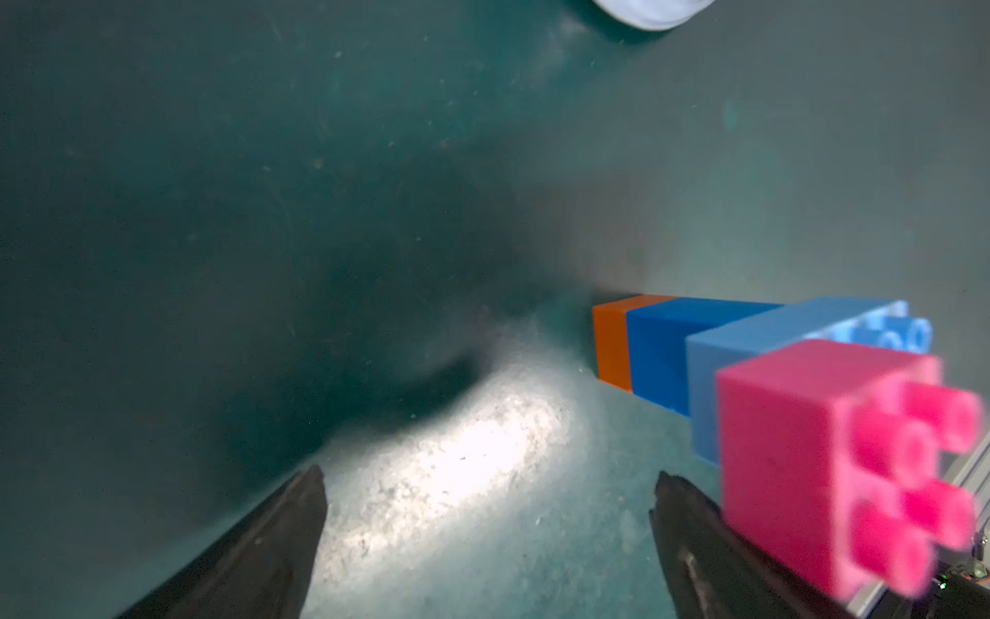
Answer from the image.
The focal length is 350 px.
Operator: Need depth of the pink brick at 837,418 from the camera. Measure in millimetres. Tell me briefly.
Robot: 52 mm from the camera.
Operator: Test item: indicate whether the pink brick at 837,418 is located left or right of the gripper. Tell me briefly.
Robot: right
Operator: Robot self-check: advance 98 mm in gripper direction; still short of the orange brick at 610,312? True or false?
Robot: False.
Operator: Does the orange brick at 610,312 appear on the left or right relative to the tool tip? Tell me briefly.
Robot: Pretty sure it's right.
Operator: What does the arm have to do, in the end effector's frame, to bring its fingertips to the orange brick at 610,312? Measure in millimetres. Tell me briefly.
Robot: It's 47 mm right, 23 mm up and 57 mm forward.
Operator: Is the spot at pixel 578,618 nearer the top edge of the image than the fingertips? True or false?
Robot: False.
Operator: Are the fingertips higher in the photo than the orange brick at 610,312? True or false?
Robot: False.
